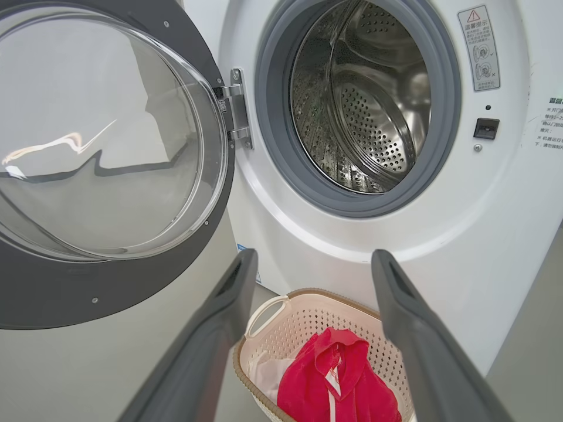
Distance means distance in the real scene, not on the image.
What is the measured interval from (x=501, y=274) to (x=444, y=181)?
142 millimetres

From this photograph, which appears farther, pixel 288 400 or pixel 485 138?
pixel 288 400

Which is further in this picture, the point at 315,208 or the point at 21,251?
the point at 315,208

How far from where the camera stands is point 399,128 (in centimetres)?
74.7

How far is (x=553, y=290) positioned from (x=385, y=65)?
730 millimetres

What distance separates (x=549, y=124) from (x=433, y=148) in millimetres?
120

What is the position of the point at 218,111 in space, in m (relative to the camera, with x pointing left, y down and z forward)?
(0.110, -0.173, 0.527)

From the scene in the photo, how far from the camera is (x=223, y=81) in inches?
21.01

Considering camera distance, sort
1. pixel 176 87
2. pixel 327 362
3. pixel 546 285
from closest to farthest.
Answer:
pixel 327 362 → pixel 176 87 → pixel 546 285

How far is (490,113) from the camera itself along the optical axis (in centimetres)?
31.0

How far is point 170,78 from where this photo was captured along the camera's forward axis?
466 mm

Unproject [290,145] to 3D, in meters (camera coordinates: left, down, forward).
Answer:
(-0.018, -0.132, 0.595)

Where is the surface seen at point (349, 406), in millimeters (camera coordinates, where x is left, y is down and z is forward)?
(-100, 294, 401)

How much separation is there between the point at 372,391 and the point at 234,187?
1.608ft

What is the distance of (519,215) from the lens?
30.8cm

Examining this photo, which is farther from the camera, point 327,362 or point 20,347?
point 20,347

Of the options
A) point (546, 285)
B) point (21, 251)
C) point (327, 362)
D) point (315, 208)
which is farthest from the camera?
point (546, 285)

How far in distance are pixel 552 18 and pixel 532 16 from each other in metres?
0.02

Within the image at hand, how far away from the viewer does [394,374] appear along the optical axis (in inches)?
19.80

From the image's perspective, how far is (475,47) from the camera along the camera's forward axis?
0.979 feet

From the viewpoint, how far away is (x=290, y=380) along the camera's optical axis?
0.45 metres

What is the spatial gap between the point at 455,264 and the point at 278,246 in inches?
14.36

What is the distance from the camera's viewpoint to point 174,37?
1.516 ft
